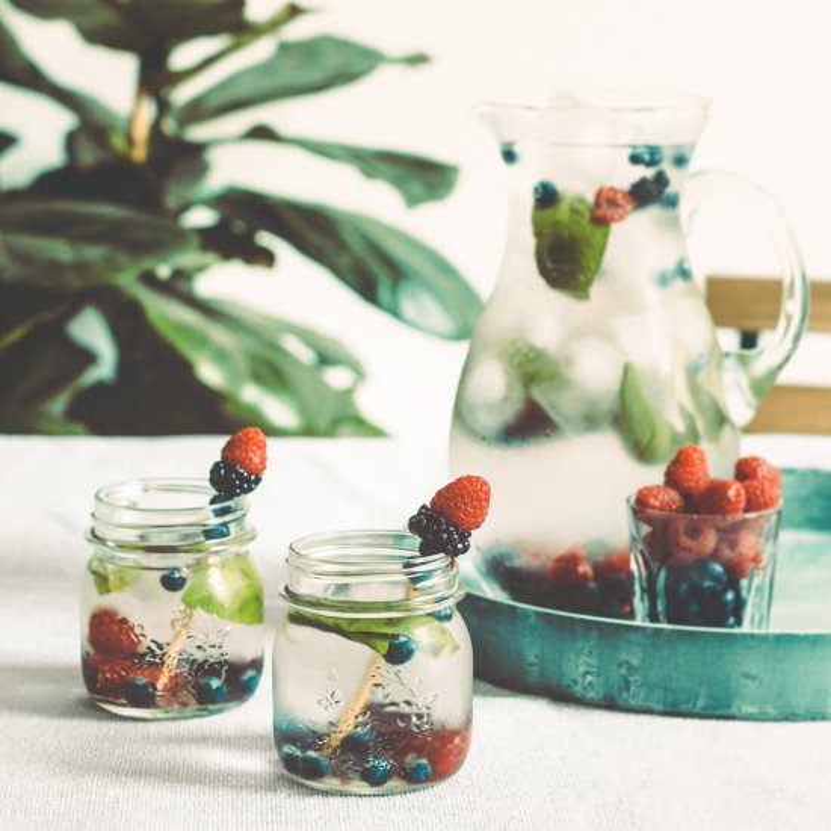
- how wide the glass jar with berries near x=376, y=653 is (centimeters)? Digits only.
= 7.3
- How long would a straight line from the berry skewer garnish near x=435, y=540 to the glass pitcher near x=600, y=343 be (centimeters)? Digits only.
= 17.3
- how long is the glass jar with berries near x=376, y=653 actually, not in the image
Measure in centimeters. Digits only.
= 12.2
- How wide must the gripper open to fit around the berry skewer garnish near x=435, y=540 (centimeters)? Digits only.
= 2.1
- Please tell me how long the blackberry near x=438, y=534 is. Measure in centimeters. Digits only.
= 2.5
